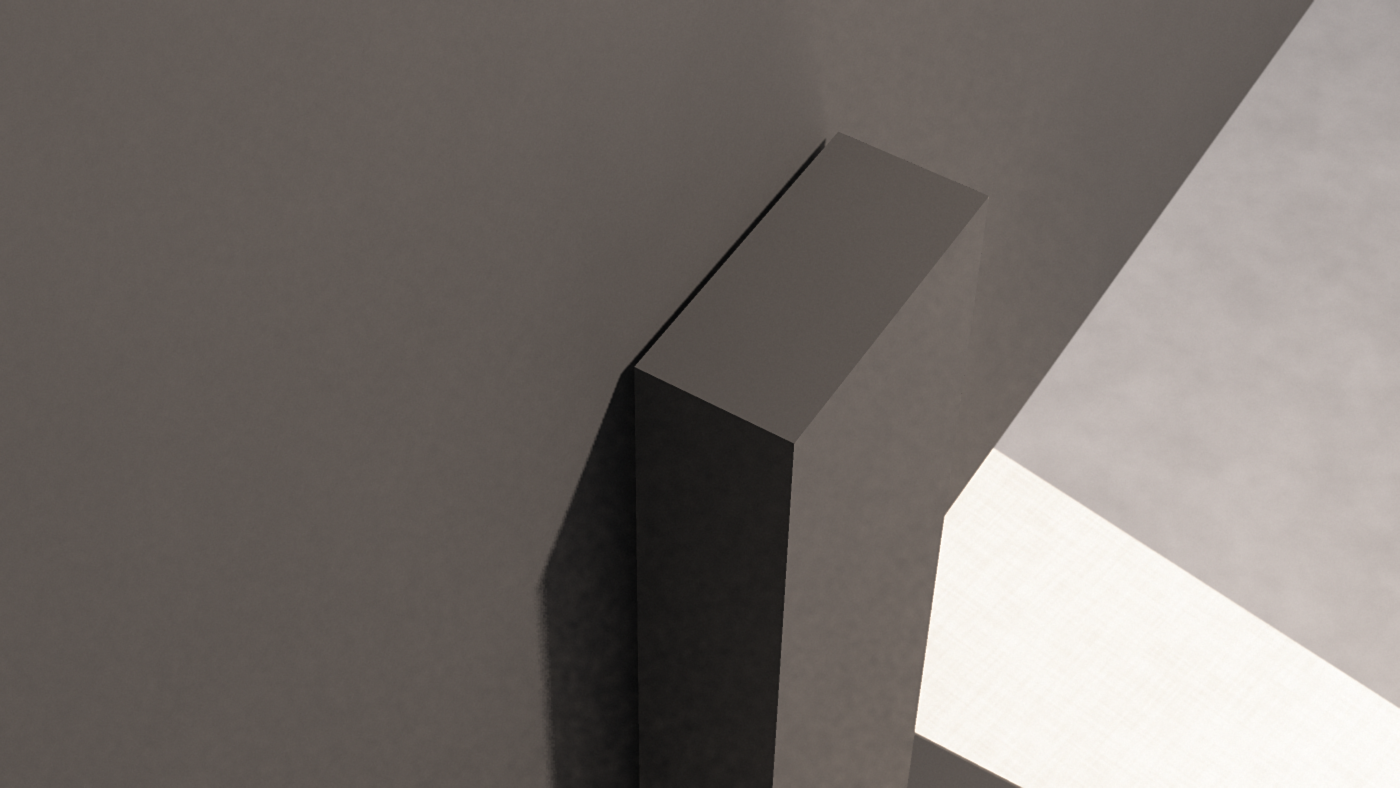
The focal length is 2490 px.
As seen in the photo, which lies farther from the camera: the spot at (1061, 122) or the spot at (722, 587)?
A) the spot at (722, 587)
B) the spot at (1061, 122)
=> B
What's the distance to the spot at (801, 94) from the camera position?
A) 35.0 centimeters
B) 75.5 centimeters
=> A
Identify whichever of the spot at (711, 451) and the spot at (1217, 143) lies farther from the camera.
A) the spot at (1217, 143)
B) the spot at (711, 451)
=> A
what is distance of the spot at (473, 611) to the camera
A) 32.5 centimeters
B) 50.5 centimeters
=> A
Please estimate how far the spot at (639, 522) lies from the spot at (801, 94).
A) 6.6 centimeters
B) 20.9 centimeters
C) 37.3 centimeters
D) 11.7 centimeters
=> A
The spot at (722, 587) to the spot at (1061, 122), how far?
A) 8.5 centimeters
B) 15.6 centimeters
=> B
